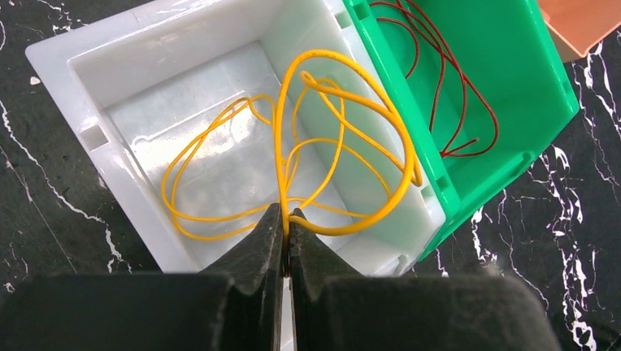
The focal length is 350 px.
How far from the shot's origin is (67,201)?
0.176 metres

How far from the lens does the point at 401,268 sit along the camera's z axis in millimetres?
207

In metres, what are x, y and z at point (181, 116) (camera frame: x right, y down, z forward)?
(-0.074, -0.034, 0.198)

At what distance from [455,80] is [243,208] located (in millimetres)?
179

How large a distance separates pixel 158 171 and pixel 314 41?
0.109 m

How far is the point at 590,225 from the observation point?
35.1cm

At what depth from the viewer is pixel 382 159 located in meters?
0.174

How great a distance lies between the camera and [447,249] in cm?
27.8

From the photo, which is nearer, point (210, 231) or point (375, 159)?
point (375, 159)

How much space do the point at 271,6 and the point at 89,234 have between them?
150mm

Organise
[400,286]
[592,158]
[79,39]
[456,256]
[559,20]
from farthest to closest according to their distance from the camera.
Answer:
1. [592,158]
2. [559,20]
3. [456,256]
4. [79,39]
5. [400,286]

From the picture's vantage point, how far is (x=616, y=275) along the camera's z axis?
365 millimetres

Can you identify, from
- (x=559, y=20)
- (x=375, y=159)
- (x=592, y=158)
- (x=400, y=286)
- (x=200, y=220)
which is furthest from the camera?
(x=592, y=158)

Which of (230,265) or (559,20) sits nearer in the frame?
(230,265)

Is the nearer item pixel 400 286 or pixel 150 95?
pixel 400 286

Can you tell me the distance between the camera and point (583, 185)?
34.7 cm

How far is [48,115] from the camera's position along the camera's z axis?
0.173 metres

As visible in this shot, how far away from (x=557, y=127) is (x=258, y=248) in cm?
21.7

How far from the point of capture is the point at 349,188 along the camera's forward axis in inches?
8.62

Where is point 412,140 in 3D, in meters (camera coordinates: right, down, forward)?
(0.047, -0.016, 0.166)

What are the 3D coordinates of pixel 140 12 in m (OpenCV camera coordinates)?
(-0.061, -0.058, 0.121)

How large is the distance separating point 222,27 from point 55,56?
0.236 feet

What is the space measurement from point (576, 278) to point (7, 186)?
446mm
